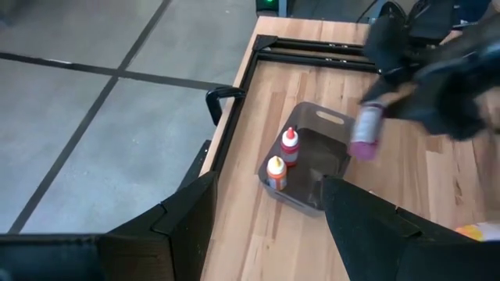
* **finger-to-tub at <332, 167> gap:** 449 mm
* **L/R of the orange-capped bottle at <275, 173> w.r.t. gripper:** right
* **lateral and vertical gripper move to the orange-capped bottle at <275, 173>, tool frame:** right by 31 mm; down by 151 mm
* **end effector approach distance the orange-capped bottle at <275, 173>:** 310 mm
